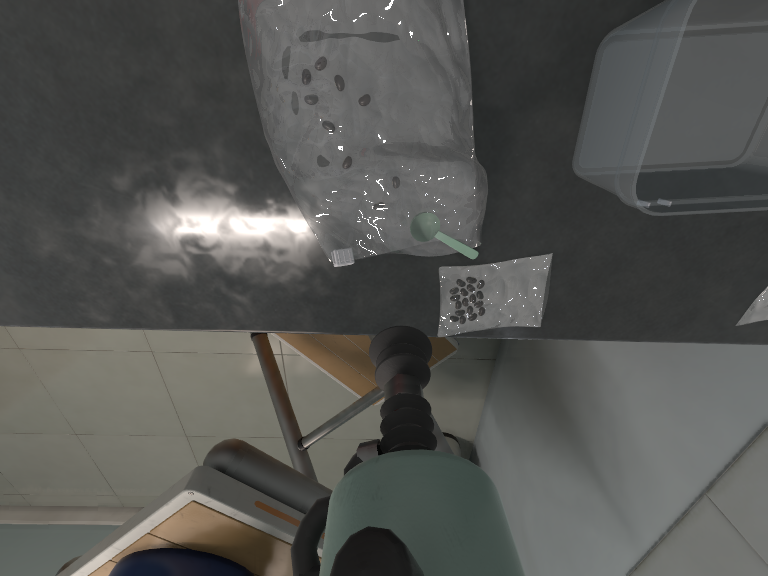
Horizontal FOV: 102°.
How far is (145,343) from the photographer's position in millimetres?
1419

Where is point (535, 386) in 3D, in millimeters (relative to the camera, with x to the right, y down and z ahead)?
(544, 354, 1111)

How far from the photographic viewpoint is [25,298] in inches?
13.39

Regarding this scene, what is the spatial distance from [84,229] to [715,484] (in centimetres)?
95.2

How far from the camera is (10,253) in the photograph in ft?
1.034

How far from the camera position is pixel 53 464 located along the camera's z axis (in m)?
1.839

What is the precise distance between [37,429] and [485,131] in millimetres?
2606

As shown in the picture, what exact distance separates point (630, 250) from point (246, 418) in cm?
182.7

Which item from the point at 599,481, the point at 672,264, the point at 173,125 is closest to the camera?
the point at 173,125

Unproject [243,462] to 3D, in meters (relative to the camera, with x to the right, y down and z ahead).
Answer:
(-0.155, 0.193, 0.342)

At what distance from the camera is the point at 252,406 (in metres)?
1.619

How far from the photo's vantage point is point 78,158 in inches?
10.76

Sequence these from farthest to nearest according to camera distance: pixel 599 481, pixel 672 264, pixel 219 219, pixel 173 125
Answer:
pixel 599 481, pixel 672 264, pixel 219 219, pixel 173 125

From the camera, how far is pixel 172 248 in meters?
0.314

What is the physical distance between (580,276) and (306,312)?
0.302 m

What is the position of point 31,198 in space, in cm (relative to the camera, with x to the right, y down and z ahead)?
(-33.0, -8.4, 28.9)

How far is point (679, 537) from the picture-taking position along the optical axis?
570 mm

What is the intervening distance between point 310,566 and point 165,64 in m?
0.331

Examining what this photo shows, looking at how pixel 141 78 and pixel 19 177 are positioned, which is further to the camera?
pixel 19 177

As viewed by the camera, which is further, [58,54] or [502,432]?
[502,432]

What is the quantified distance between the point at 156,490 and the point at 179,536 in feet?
7.544

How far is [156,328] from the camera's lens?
36.1 centimetres

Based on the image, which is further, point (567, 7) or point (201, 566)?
point (201, 566)
